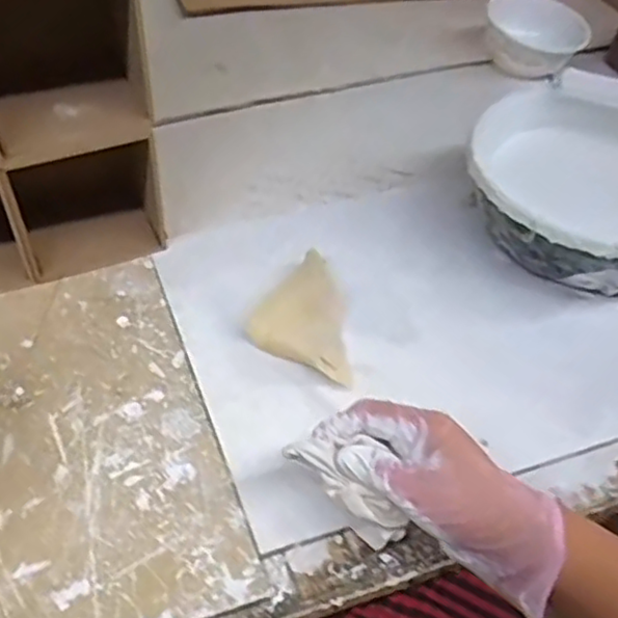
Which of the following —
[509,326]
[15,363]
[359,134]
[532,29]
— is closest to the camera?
[15,363]

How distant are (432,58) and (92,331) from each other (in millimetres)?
549

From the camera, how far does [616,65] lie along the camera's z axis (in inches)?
34.72

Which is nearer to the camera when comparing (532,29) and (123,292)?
(123,292)

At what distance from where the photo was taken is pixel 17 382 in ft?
1.587

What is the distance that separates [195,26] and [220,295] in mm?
383

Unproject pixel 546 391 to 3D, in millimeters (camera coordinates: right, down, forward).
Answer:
(172, 61, 511)

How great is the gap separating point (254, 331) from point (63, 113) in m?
0.214

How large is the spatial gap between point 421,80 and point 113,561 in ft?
2.035

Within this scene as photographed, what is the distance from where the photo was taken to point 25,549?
0.401 meters

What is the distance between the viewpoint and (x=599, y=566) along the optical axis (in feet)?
1.195

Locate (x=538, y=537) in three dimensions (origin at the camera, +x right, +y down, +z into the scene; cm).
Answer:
(12.0, 12.1, 36.2)

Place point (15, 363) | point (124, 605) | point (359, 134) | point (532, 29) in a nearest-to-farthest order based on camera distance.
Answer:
point (124, 605) < point (15, 363) < point (359, 134) < point (532, 29)

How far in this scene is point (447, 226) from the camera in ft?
2.041

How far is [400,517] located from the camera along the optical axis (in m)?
0.392

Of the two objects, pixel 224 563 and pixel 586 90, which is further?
pixel 586 90

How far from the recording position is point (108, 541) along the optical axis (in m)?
0.407

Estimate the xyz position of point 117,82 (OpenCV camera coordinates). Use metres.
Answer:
(-0.149, -0.174, 0.541)

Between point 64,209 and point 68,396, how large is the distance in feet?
0.608

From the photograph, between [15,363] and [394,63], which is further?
[394,63]

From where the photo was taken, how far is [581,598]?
0.368 meters

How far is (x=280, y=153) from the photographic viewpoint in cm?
69.4

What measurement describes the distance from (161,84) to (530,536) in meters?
0.620
